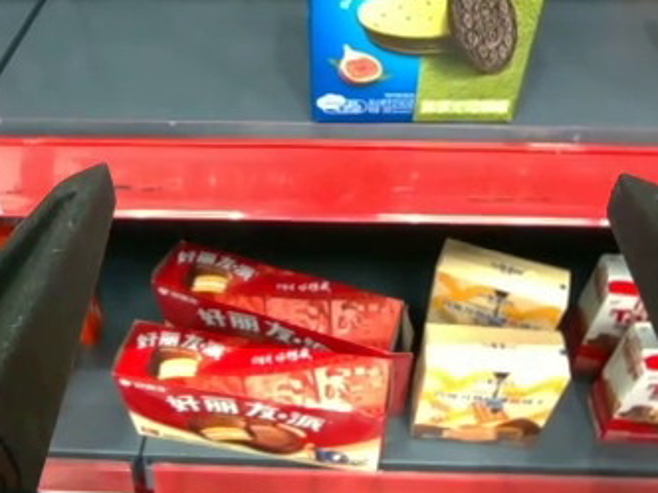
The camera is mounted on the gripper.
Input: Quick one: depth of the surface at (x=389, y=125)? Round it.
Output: 30 cm
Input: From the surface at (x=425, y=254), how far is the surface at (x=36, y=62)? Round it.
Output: 49 cm
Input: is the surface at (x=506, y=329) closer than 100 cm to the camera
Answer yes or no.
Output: yes
